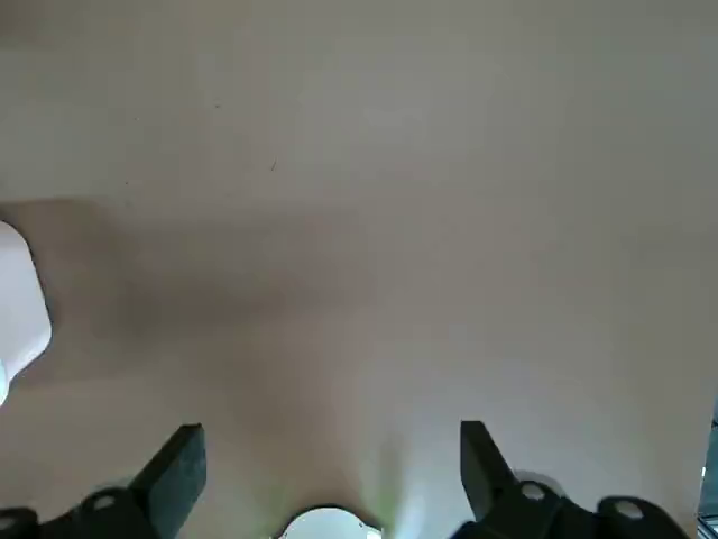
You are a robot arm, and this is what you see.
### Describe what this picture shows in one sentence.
Two dark gripper fingers reach in from the bottom over a mostly empty, plain beige-grey surface, with partly visible white objects at the left and bottom edges.

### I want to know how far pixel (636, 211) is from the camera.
62.4 cm

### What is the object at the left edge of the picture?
It is a smooth white object with rounded corners, only partly in view, and I can't tell exactly what it is.

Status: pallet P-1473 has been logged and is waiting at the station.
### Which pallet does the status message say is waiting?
Pallet P-1473

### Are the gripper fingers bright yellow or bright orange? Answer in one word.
Black

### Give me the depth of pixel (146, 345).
62.4 cm

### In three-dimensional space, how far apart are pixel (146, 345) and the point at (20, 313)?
15.4 cm

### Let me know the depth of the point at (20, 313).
53.0 cm

